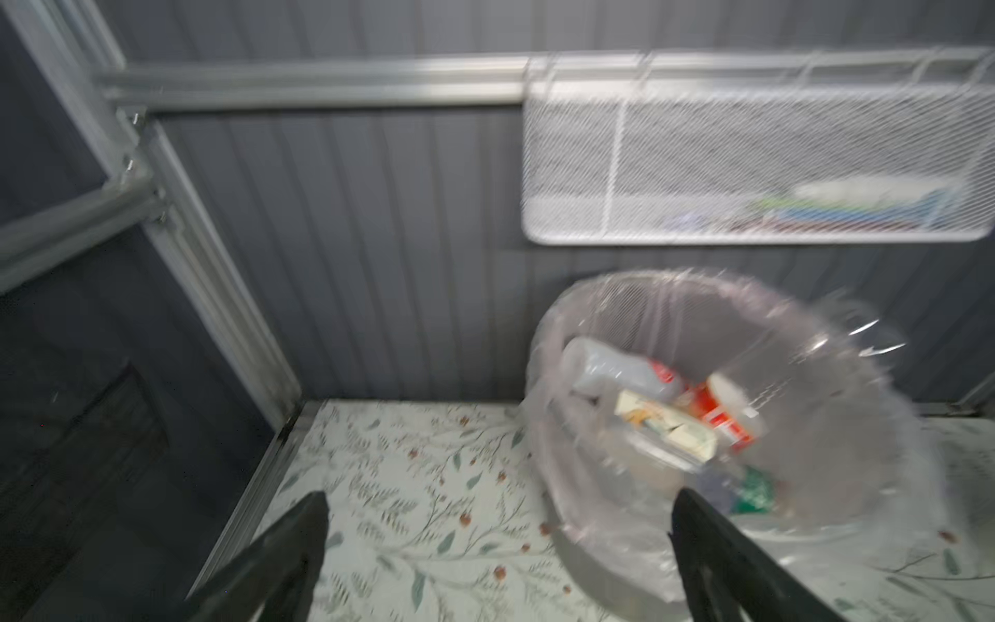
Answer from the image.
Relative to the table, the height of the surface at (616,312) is 240 mm.
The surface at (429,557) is 0 mm above the table.
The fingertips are 397 mm off the table.
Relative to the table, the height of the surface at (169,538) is 34 mm.
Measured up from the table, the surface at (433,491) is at 0 mm.
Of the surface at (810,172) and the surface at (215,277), the surface at (810,172) is higher.
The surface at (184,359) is 182 mm above the table.
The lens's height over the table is 495 mm.
